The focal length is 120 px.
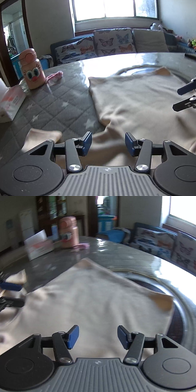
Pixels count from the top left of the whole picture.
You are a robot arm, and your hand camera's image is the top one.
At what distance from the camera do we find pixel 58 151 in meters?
0.09

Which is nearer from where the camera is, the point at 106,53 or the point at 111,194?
the point at 111,194

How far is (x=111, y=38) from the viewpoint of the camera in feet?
5.40

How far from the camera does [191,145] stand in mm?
125

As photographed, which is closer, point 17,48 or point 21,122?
point 21,122

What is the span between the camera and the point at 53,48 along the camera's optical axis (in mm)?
1714

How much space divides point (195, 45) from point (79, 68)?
208.2 centimetres

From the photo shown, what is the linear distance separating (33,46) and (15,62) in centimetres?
136.3

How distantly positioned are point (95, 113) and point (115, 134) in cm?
8.4

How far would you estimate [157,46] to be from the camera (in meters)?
1.67

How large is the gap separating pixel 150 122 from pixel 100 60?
0.42m

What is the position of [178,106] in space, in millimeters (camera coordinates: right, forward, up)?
(151, 182, -13)

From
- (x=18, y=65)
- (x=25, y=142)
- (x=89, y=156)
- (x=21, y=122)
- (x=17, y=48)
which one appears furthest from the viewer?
(x=17, y=48)

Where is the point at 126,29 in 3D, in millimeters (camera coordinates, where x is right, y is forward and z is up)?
(441, 1612, 1121)

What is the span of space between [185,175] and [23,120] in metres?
0.34

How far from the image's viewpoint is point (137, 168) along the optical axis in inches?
2.23

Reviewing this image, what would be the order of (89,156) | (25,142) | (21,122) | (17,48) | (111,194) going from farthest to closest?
(17,48) > (21,122) > (25,142) > (89,156) > (111,194)

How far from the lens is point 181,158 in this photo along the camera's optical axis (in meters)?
0.05

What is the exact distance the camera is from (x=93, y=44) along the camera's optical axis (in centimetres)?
169.6

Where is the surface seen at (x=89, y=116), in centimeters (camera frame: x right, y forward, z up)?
(-1.9, 24.2, -3.9)

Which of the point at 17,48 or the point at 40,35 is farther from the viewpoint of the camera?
the point at 17,48

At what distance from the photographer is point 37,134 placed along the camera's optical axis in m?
0.19

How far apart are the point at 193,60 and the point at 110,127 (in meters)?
0.69
